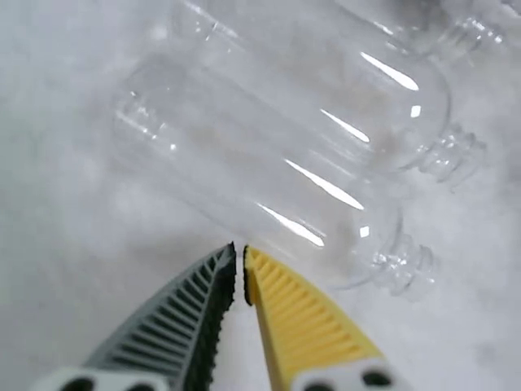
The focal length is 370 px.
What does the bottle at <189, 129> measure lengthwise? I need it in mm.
It measures roughly 162 mm.
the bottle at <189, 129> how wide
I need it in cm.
Close to 5.1 cm.
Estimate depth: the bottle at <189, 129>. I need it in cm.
Close to 16.5 cm.
